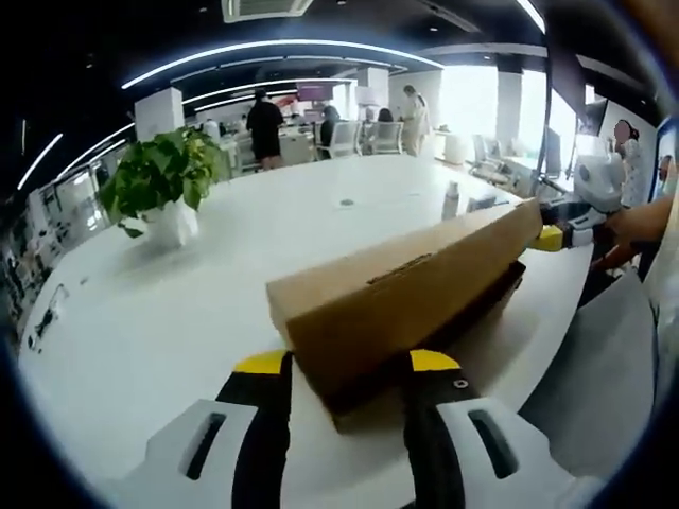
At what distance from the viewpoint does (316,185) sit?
766 millimetres

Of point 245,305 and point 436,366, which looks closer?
point 436,366

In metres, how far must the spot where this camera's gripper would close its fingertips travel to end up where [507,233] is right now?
0.147

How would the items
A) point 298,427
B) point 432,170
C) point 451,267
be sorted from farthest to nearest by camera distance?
1. point 432,170
2. point 298,427
3. point 451,267

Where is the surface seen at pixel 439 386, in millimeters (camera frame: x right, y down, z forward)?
(35, 51, 68)

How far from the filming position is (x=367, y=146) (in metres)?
3.051

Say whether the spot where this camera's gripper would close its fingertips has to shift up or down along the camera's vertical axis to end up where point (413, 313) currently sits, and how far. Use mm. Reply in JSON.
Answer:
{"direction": "up", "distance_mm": 21}

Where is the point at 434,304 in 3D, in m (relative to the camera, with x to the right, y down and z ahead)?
(0.045, 0.027, 0.109)

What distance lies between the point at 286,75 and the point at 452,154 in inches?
191.36

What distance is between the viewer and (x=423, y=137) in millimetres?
3397

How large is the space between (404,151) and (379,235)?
369.6cm

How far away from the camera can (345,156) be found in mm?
2709

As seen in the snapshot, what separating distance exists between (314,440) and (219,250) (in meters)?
0.422

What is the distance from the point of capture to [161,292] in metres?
0.325

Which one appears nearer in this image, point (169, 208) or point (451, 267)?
point (451, 267)

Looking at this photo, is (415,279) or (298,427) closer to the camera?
(415,279)

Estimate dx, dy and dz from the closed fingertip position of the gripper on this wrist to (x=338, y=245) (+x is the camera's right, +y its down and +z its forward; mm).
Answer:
(-15, -65, 319)

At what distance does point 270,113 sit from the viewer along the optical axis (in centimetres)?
221.8

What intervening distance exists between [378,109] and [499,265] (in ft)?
13.252

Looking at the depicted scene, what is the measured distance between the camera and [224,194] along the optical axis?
0.759m

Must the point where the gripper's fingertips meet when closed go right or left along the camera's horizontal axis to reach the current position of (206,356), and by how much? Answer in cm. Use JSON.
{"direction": "left", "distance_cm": 18.6}

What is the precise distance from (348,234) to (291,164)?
9.198ft

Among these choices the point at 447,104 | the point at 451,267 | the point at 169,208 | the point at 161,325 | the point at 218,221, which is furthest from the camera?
the point at 447,104

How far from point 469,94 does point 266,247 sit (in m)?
5.532

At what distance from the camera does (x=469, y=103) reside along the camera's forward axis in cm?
364.4

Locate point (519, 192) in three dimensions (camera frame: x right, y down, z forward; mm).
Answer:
(2067, -724, 2044)

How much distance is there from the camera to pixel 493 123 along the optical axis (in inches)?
133.48
